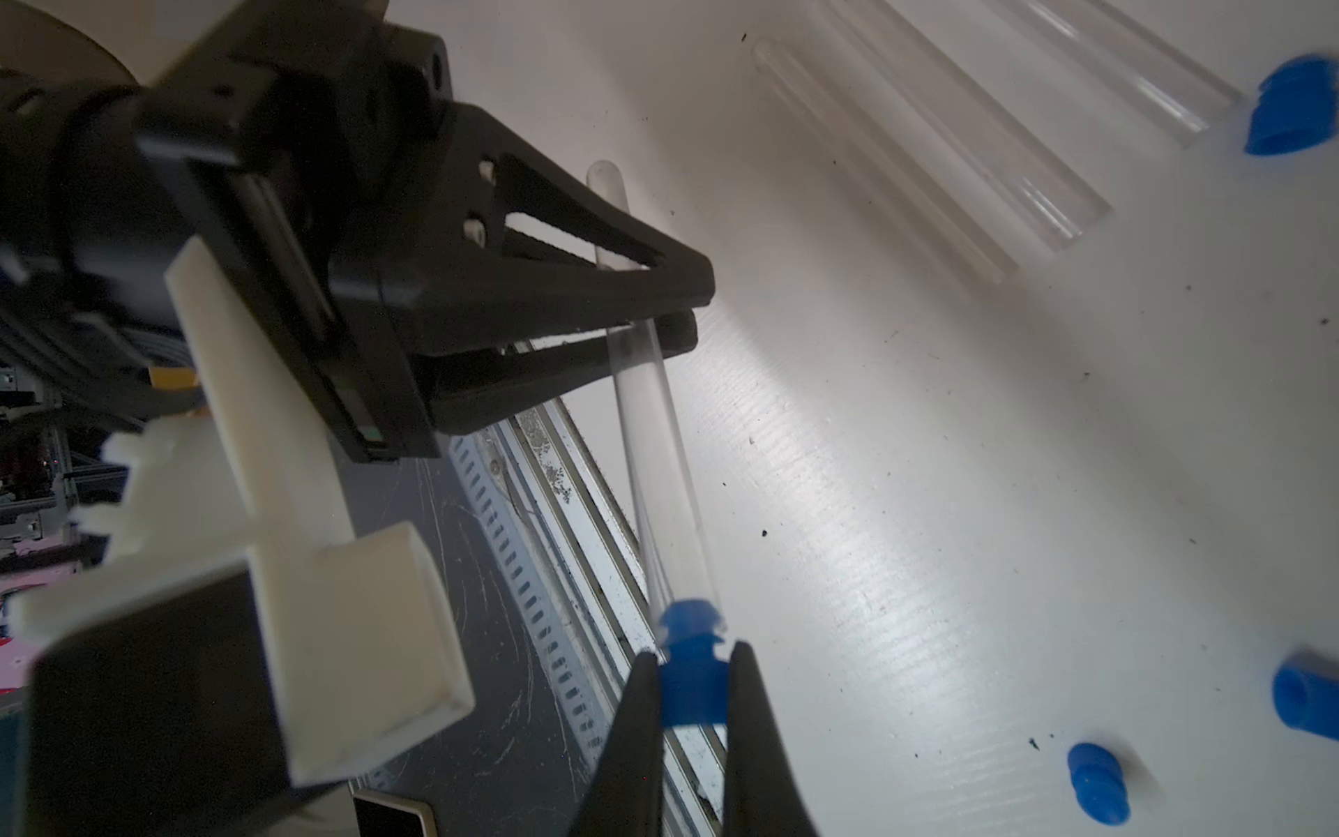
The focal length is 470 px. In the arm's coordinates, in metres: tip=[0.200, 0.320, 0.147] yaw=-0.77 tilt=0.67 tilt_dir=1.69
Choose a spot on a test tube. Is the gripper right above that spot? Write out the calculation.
Test tube: pixel (1057, 204)
Going straight down, the gripper lands at: (844, 514)
Offset right in the image: about 0.071 m
Offset up in the image: about 0.115 m
Image right, in the arm's axes = (cos(yaw), sin(yaw)) = (cos(-0.77), sin(-0.77)) = (0.718, -0.696)
Image up, in the arm's axes = (-sin(yaw), cos(yaw)) = (0.696, 0.718)
Move = offset right * image right + offset up * image up = 0.071 * (0.718, -0.696) + 0.115 * (0.696, 0.718) = (0.131, 0.033) m
Target = tip + move = (0.200, 0.320) + (0.131, 0.033) = (0.331, 0.353) m
Distance to move = sqrt(0.131^2 + 0.033^2) = 0.135 m
Lined up (within 0.02 m)? 0.135 >= 0.02, so no
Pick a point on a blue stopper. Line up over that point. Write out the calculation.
Blue stopper: pixel (1095, 768)
Going straight down, the gripper lands at: (844, 514)
Offset right in the image: about 0.089 m
Offset up in the image: about -0.069 m
Image right, in the arm's axes = (cos(yaw), sin(yaw)) = (cos(-0.77), sin(-0.77)) = (0.718, -0.696)
Image up, in the arm's axes = (-sin(yaw), cos(yaw)) = (0.696, 0.718)
Move = offset right * image right + offset up * image up = 0.089 * (0.718, -0.696) + (-0.069) * (0.696, 0.718) = (0.016, -0.111) m
Target = tip + move = (0.200, 0.320) + (0.016, -0.111) = (0.216, 0.209) m
Distance to move = sqrt(0.016^2 + (-0.111)^2) = 0.112 m
Already lined up (within 0.02 m)? 0.112 >= 0.02, so no
